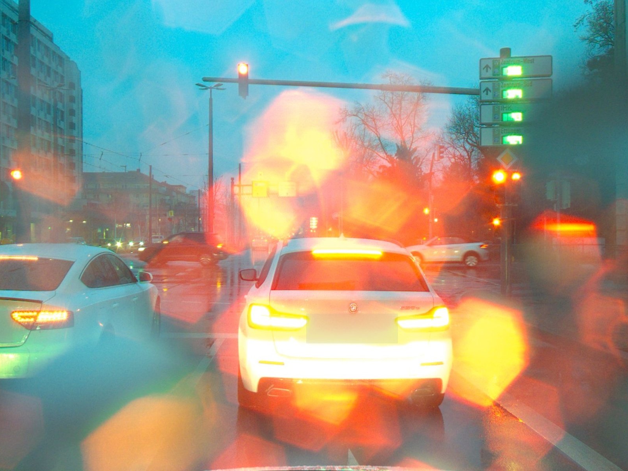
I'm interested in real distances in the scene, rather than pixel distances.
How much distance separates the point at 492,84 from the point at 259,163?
53934 millimetres

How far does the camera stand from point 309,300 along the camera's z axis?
483cm

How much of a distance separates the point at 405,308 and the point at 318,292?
2.22 feet

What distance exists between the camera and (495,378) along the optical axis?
192 inches

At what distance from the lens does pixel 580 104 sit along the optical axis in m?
15.9

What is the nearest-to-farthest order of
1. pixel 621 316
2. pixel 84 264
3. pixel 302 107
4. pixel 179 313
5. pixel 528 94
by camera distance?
pixel 84 264
pixel 621 316
pixel 179 313
pixel 528 94
pixel 302 107

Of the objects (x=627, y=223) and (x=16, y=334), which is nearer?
(x=16, y=334)

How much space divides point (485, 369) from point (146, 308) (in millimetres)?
4392

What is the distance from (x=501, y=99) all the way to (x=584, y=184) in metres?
2.91

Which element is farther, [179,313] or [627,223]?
[627,223]

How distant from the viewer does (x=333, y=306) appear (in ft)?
15.9

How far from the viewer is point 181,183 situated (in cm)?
4847

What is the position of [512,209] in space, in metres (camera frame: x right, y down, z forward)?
(24.09, -2.97, 77.44)

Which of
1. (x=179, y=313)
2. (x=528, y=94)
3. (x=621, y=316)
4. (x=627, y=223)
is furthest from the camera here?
(x=627, y=223)

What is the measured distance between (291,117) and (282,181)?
6668mm

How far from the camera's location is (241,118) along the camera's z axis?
224 feet

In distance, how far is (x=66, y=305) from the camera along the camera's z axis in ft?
17.0

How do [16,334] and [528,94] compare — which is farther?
[528,94]

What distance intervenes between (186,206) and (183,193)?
38.4 inches

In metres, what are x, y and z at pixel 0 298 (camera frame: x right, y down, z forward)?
(-2.49, 0.48, 5.01)

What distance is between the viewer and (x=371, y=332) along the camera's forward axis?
4829mm

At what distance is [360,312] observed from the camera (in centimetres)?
487

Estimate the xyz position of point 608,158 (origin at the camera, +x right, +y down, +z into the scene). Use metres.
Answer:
(7.31, -1.82, 15.81)
